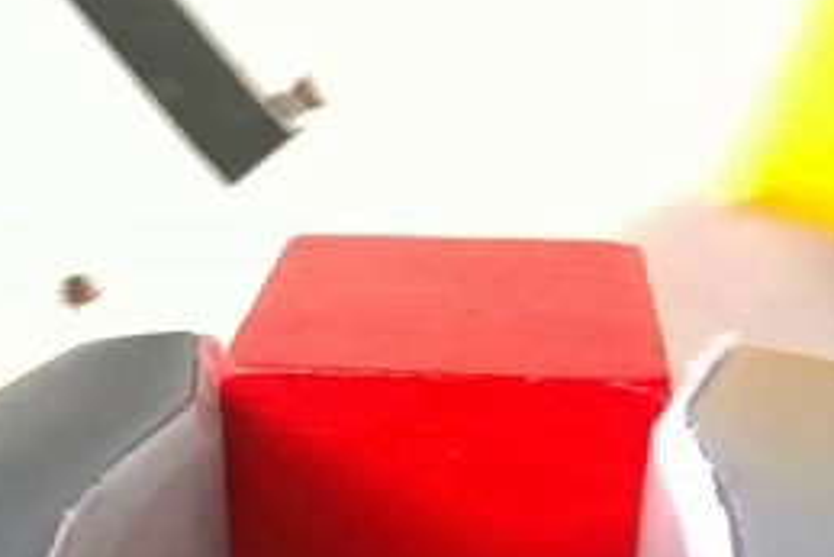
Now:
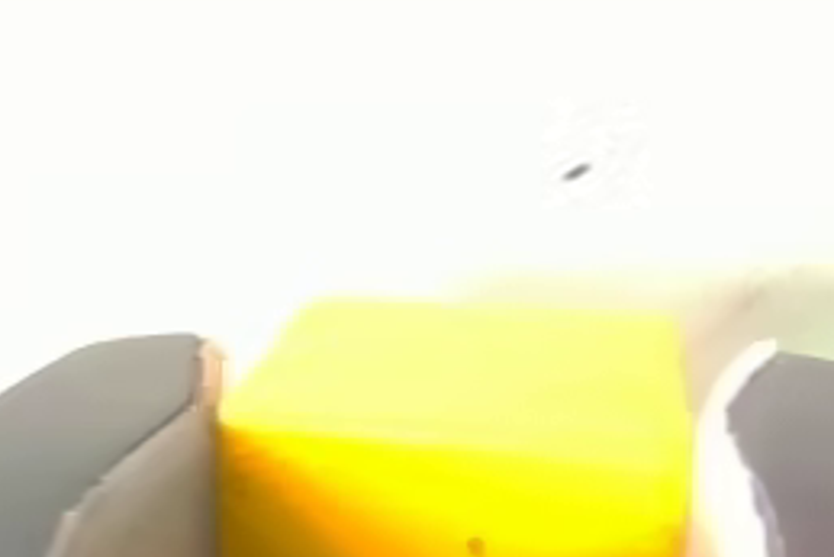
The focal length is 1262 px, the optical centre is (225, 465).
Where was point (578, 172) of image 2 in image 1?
out of view
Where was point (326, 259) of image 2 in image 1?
out of view
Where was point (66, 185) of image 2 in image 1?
out of view
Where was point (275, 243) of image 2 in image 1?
out of view
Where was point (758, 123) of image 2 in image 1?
out of view
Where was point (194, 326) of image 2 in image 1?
out of view
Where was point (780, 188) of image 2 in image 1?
out of view
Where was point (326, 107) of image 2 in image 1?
out of view
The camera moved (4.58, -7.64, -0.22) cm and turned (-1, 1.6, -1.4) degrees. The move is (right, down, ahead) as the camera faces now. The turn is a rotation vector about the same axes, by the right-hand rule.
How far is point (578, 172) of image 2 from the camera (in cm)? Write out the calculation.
In image 1: out of view, so can't triangulate
Depth by eye: about 18.7 cm
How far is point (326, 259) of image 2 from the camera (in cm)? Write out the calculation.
In image 1: out of view, so can't triangulate
Depth by eye: about 20.3 cm
